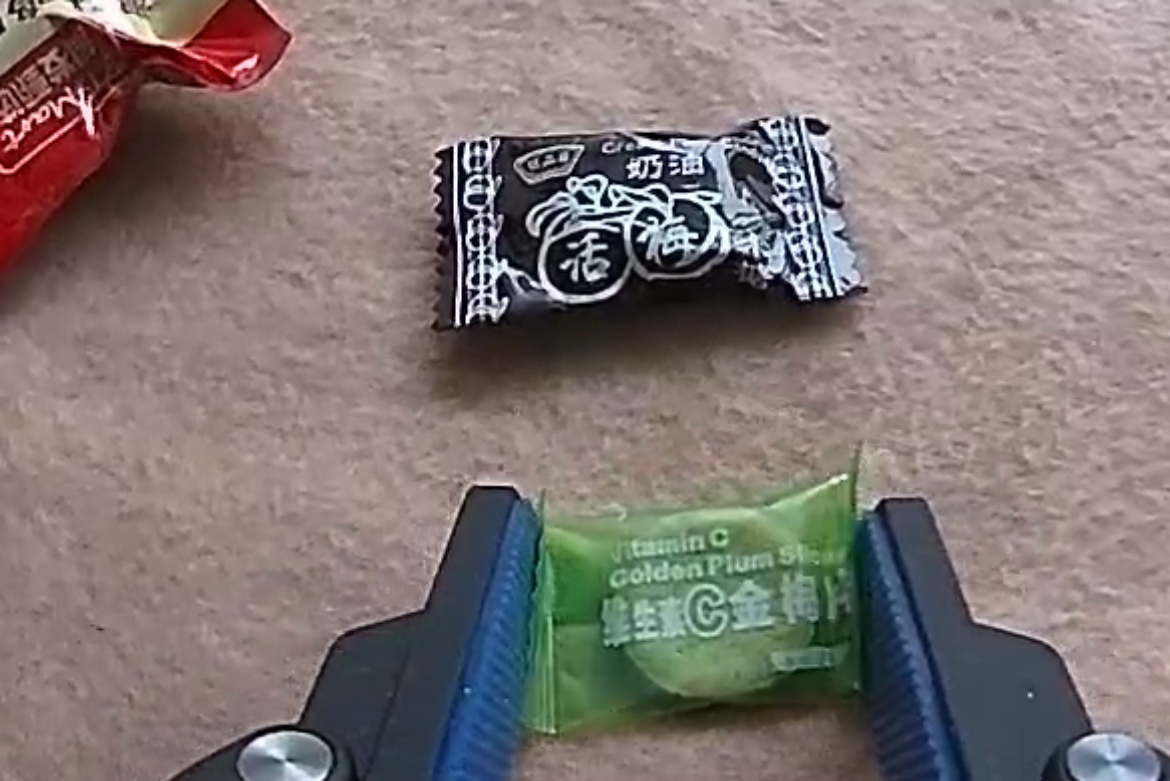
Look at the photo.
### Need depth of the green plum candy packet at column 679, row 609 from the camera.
It's 0.12m away.

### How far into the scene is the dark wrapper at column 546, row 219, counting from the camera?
Looks like 0.15m.

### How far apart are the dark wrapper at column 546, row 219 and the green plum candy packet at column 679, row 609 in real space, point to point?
~0.05m

